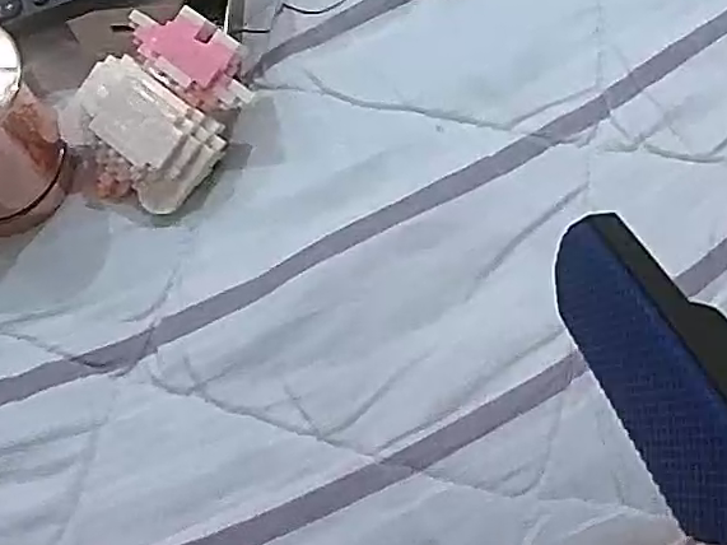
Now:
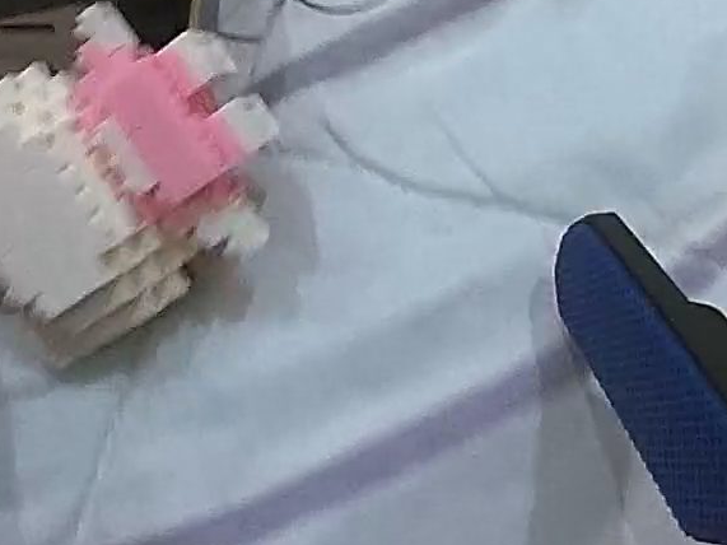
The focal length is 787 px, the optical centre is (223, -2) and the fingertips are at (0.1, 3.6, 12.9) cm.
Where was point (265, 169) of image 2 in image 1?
[270, 98]
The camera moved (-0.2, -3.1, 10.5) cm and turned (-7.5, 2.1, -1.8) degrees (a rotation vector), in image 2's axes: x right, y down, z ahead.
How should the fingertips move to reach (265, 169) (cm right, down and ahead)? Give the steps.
Same point in image 1: (270, 98)
Lens distortion: small
Without the rotation = (270, 98) rotated by (7.5, -2.1, 1.8) degrees = (239, -5)
Disparity in y = -5 − 169 = -174 px
Pixels from centre = -5 − (-2) = -3 px
Depth = (focal length × move down − pixels from centre × move ahead) / disparity = (787 × (-3.1) − (-3) × 10.5) / (-174) = (-2439.7 − (-31.5)) / (-174) = -2408.2 / (-174) = 13.8 cm
Right of the camera = (x − centre x) × depth / focal length = (265 − 223) × 13.8 / 787 = 0.7 cm
Down from the camera = (y − centre y) × depth / focal length = (169 − (-2)) × 13.8 / 787 = 3.0 cm
Offset = (right, down, depth) − fingertips = (0.7, 3.0, 13.8) − (0.1, 3.6, 12.9) = (0.6, -0.6, 0.9) cm
Between the fingers? maybe
